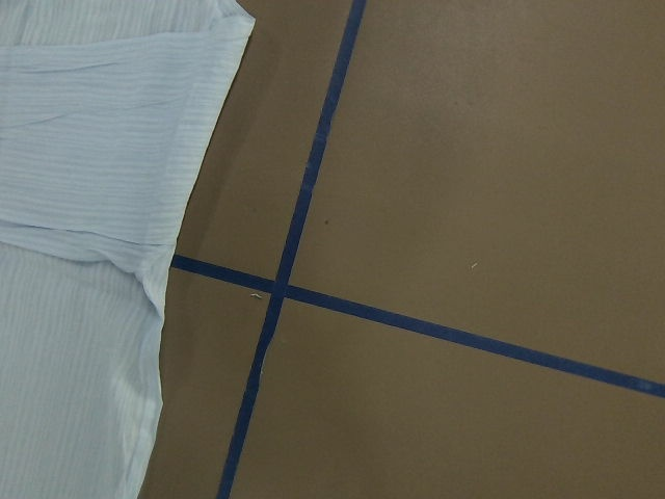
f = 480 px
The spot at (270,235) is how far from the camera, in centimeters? 35.7 cm
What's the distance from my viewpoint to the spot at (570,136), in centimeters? 35.5 cm
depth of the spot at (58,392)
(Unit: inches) 14.0 in
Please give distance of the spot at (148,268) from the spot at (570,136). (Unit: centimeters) 32.2 cm
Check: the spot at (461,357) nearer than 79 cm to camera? Yep
